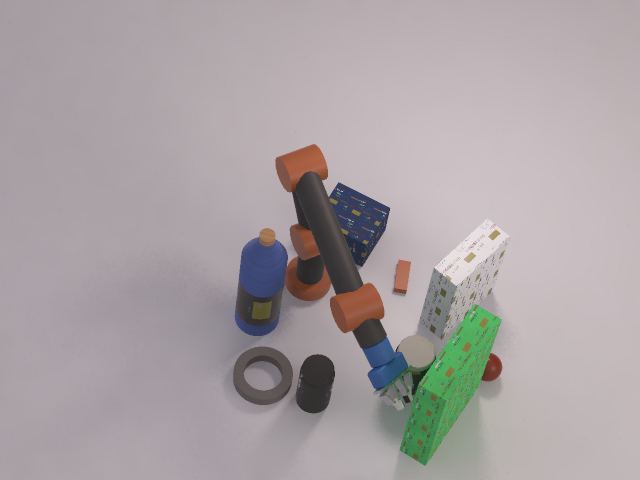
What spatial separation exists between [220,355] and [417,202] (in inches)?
21.53

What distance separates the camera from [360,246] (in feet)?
13.01

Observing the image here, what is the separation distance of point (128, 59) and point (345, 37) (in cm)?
47.3

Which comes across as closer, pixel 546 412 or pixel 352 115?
pixel 546 412

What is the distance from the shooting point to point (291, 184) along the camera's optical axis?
12.274 feet

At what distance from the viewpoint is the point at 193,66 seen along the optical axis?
13.922 ft

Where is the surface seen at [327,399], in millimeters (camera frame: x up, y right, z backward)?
(-305, 14, -3811)

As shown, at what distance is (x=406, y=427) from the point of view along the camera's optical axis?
3.73 m

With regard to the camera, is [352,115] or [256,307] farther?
[352,115]

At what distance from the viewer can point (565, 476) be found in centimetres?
382.2

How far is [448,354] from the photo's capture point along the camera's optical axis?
3619mm

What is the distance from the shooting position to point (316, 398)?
378.2 cm

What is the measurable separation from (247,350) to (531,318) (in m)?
0.58

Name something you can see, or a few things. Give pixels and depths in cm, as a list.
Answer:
- block [402, 276]: 400.3 cm
- jar [315, 383]: 373.6 cm

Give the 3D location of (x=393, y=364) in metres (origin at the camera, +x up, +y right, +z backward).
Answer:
(-0.230, 0.136, -3.676)

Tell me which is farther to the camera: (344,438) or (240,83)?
(240,83)

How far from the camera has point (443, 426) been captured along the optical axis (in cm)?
373.1

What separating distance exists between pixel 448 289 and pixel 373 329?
0.22 m
